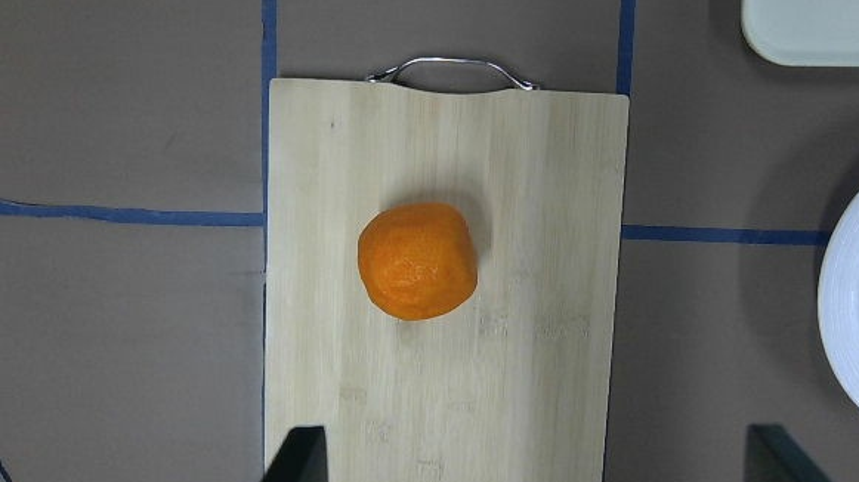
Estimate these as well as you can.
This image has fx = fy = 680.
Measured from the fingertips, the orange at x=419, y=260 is 10 inches away.
